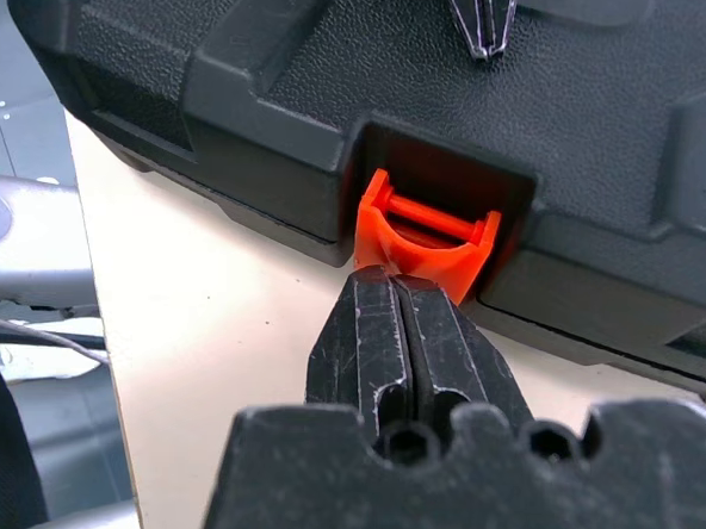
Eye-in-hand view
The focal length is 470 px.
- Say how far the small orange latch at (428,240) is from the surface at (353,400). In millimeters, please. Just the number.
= 50
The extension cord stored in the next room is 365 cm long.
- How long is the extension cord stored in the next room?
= The extension cord is 365 cm long.
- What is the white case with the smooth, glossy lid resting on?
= A pale tabletop, but the case is black and textured
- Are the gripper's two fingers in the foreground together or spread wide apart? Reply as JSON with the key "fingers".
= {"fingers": "together"}
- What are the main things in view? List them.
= Black plastic case, orange latch, gripper fingers, pale tabletop
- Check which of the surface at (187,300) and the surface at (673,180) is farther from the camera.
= surface at (187,300)
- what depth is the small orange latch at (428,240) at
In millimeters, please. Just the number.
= 101
